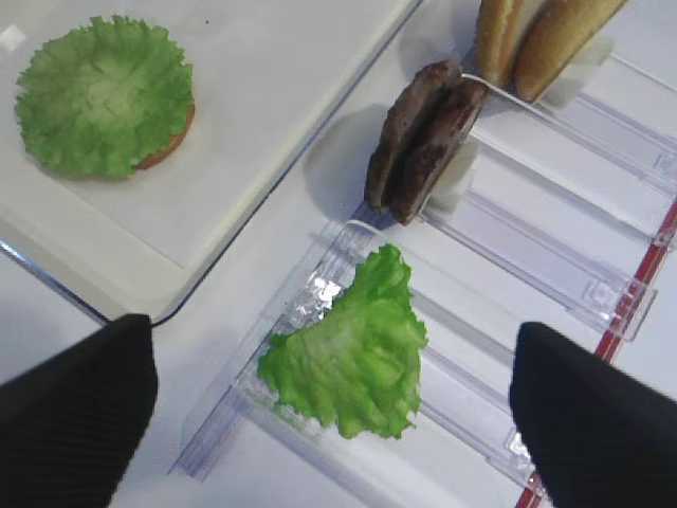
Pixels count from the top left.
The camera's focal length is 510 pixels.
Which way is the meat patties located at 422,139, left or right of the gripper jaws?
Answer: right
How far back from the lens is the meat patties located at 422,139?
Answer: 25.9 centimetres
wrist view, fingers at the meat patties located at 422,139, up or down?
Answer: up
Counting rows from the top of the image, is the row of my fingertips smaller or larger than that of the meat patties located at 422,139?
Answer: larger
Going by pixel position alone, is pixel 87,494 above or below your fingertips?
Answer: below
